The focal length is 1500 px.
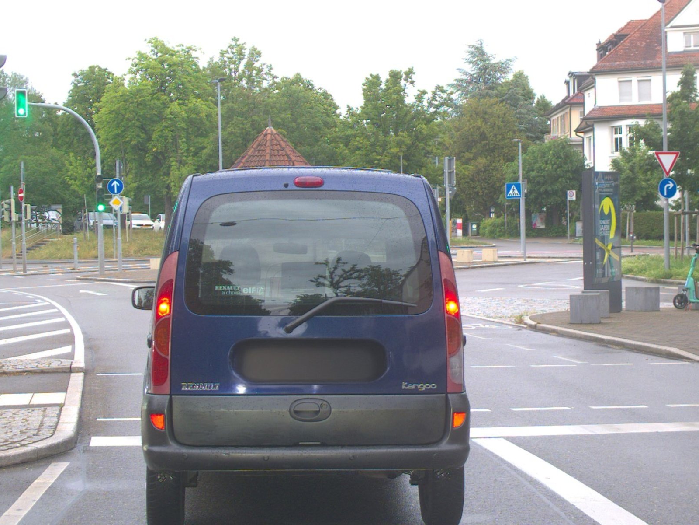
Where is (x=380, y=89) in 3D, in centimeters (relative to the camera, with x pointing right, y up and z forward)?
(165, 900, 7881)

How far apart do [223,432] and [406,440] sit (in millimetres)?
863

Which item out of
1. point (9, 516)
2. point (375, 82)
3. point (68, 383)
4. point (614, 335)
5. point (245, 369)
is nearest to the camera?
point (245, 369)

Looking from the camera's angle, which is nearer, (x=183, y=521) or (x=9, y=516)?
(x=183, y=521)

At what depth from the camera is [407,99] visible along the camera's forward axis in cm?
7916

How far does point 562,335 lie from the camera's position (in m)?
22.1

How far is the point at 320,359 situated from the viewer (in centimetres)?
705

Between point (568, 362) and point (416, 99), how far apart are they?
2452 inches

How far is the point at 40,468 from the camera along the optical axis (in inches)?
383

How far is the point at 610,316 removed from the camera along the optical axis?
904 inches

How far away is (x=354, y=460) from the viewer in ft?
23.3

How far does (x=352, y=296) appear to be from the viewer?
709cm

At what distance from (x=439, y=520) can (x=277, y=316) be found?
4.12ft

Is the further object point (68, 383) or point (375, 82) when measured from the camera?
point (375, 82)

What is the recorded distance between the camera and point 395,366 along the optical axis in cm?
698

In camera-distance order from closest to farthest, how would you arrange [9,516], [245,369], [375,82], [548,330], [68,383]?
[245,369]
[9,516]
[68,383]
[548,330]
[375,82]

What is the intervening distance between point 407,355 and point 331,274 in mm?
522

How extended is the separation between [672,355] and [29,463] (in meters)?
10.5

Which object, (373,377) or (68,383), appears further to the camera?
(68,383)

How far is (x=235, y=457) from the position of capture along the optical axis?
6.99 metres

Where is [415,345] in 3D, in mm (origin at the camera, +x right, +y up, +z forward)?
(312, -388, 7074)

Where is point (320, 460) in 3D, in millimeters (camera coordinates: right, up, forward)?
(-134, -918, 7021)

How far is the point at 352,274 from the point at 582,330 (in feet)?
49.2
